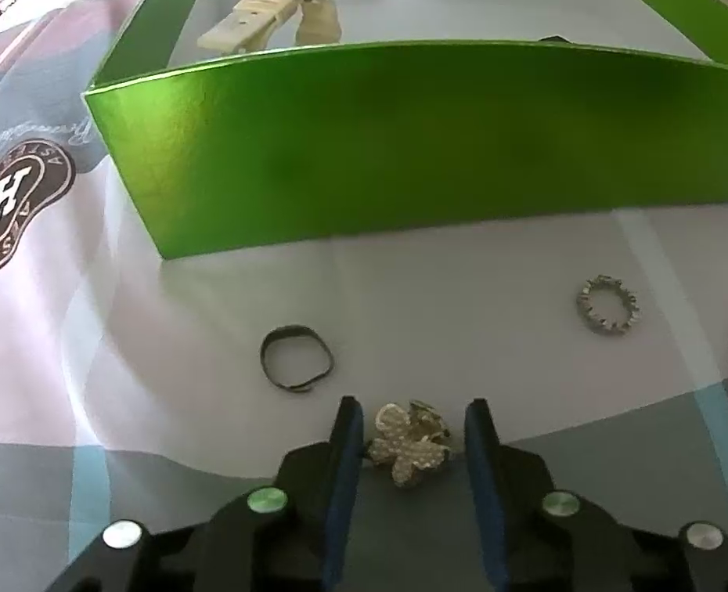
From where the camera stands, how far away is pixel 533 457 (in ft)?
0.300

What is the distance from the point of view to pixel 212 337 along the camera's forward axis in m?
0.146

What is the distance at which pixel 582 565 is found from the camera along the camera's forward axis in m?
0.059

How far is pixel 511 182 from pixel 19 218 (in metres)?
0.208

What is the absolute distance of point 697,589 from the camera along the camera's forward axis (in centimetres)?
4.8

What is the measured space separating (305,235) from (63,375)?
97 millimetres

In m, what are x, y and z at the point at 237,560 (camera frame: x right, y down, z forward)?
(-0.021, 0.041, 0.065)

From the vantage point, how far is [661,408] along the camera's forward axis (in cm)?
12.9

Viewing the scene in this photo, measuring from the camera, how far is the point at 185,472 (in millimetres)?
122

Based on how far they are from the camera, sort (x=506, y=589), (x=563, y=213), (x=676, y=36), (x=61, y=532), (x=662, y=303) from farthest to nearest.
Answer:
1. (x=676, y=36)
2. (x=563, y=213)
3. (x=662, y=303)
4. (x=61, y=532)
5. (x=506, y=589)

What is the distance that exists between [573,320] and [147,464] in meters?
0.140

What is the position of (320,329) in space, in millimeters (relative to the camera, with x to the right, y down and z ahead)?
(-13, 10, 148)

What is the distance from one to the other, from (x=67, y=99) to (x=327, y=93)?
8.42 inches

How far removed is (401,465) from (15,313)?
153 mm

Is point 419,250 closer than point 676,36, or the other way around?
point 419,250

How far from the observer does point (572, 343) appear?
143mm

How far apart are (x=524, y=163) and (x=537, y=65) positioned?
0.038 meters

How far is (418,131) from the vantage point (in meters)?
0.131

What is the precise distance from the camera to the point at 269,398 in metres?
0.135

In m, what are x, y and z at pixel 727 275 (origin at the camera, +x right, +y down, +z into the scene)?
(0.148, -0.008, 0.157)

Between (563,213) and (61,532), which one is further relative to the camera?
(563,213)

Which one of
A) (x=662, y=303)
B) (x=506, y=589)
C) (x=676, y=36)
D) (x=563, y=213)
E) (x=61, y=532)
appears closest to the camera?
(x=506, y=589)
